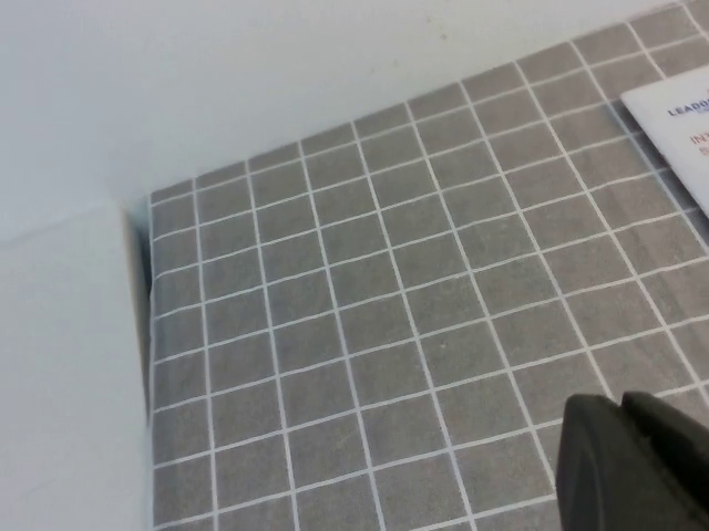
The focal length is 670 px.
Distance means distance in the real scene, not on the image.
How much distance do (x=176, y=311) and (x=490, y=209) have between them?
0.246 m

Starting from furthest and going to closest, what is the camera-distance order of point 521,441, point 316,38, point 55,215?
point 55,215 → point 316,38 → point 521,441

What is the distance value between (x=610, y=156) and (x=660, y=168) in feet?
0.116

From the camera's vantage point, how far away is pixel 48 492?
0.440 meters

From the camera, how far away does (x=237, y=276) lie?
1.681ft

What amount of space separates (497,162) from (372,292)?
14.6cm

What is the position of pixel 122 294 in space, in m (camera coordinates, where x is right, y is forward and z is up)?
(-0.180, 0.529, -0.016)

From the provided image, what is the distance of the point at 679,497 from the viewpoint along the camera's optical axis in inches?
3.11

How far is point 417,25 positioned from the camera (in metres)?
0.529

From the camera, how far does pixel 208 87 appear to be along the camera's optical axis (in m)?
0.525

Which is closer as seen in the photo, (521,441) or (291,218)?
(521,441)

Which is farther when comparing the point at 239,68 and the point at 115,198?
the point at 115,198

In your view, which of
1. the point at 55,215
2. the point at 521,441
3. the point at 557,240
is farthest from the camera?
the point at 55,215

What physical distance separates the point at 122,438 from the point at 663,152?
0.423m

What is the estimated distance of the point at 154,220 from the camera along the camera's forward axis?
0.571m

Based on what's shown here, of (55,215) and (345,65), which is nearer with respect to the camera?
(345,65)

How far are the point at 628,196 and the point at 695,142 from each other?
62 mm

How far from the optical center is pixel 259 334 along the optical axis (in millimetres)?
475

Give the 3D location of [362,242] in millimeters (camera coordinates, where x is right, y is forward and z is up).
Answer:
(9, 502, 24)

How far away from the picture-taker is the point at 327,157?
0.566 m

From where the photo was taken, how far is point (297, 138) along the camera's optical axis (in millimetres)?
587

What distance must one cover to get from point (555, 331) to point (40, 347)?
0.379m

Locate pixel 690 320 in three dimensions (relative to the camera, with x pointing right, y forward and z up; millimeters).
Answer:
(204, 405, -28)
